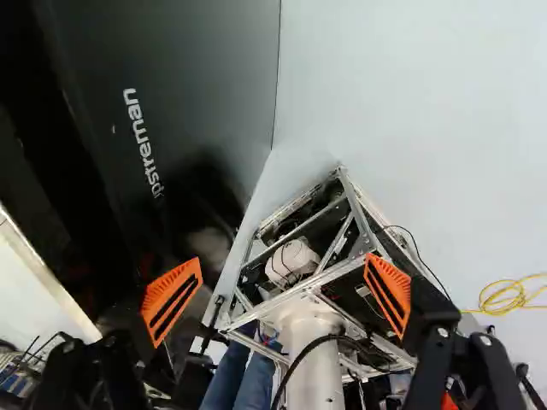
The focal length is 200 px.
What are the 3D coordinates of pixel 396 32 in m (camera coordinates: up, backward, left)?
(0.556, -0.616, -0.351)

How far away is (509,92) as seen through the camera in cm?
66.9

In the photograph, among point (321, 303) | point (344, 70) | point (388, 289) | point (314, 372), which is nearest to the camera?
point (388, 289)

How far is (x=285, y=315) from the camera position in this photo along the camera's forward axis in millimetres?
526

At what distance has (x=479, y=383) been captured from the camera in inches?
3.50

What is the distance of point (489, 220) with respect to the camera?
938 mm

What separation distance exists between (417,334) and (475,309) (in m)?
1.730

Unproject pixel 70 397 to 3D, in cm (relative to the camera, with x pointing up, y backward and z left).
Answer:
(-7.4, -7.6, 8.4)

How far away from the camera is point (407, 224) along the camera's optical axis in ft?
3.217

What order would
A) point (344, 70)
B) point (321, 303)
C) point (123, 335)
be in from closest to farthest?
point (123, 335), point (321, 303), point (344, 70)

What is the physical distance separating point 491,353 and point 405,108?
841 millimetres

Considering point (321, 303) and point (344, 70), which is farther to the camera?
point (344, 70)

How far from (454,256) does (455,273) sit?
0.135m

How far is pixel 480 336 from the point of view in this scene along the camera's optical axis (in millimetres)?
100

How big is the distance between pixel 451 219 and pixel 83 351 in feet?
4.052

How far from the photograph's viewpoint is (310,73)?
692mm

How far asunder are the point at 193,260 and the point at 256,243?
2.774 feet

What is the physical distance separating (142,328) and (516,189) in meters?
1.312

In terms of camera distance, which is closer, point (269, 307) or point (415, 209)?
point (269, 307)

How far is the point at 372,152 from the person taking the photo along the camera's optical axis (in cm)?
81.6

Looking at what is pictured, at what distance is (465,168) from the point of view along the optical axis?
0.819m

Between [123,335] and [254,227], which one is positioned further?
[254,227]

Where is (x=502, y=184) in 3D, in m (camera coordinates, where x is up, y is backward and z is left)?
(0.119, -0.840, -0.929)
